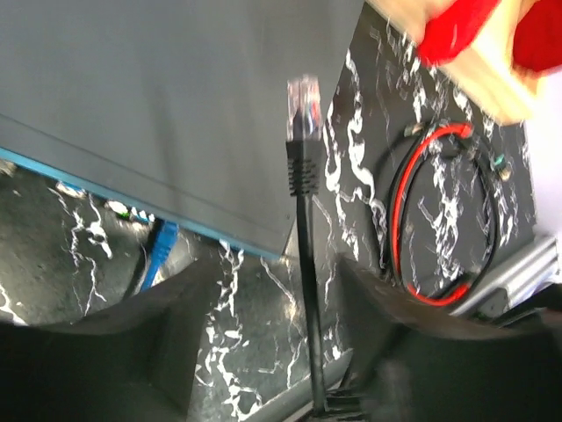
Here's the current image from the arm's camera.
Input: The surface at [354, 234] and the surface at [176, 406]: which of them is farther from the lens?
Output: That would be the surface at [354, 234].
Input: How far from the camera would you say the surface at [323, 161] is? [centimeters]
Output: I'd say 34.6 cm.
Input: Estimate how far the surface at [414, 279] lies from the surface at [201, 317] in the physical scene. [centimeters]
Output: Close to 36.6 cm.
Input: Ranking the surface at [201, 317] and the surface at [331, 217] by distance from the camera, which comes out farther?
Output: That's the surface at [331, 217].
Input: Does the surface at [391, 199] lie beyond 60 cm of the camera?
Output: No.
